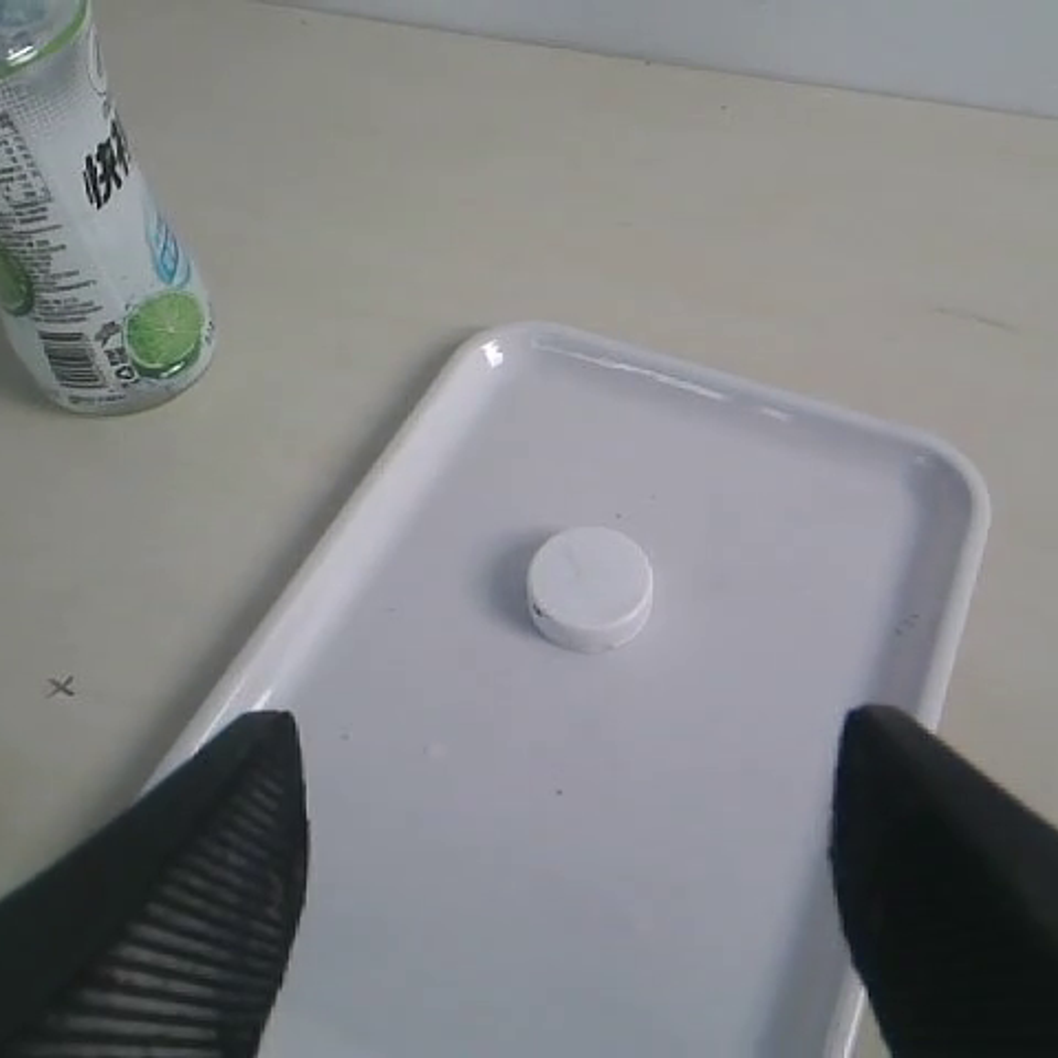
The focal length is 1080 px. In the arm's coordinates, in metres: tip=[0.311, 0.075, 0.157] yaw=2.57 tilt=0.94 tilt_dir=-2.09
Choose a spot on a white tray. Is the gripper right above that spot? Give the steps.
White tray: at (571, 865)
Spot straight below the gripper: (598, 1028)
Offset right in the image ~ -0.007 m
Offset up in the image ~ 0.041 m
Image right, in the arm's axes = (cos(yaw), sin(yaw)) = (cos(2.57), sin(2.57)) = (-0.841, 0.541)
Image up, in the arm's axes = (-sin(yaw), cos(yaw)) = (-0.541, -0.841)
Move = offset right * image right + offset up * image up = -0.007 * (-0.841, 0.541) + 0.041 * (-0.541, -0.841) = (-0.016, -0.038) m
Target = tip + move = (0.311, 0.075) + (-0.016, -0.038) = (0.295, 0.037) m
Distance to move = sqrt((-0.016)**2 + (-0.038)**2) = 0.041 m
Lined up (within 0.02 m)? 0.041 >= 0.02, so no
